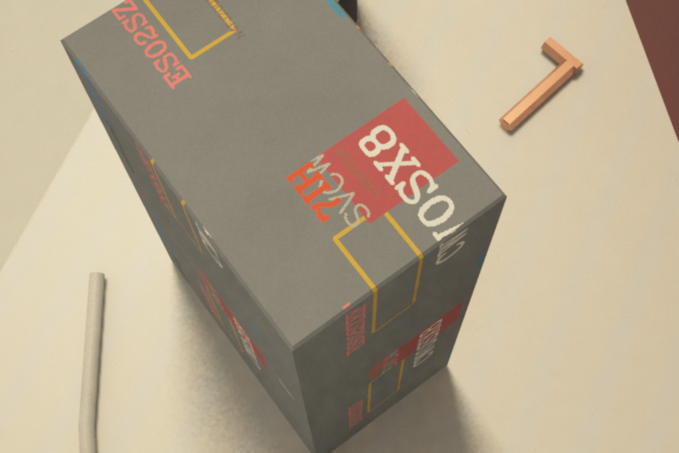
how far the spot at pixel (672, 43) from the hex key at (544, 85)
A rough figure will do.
5 centimetres
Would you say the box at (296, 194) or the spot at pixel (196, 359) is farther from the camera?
The spot at pixel (196, 359)
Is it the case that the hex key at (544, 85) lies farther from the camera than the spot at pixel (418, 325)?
Yep
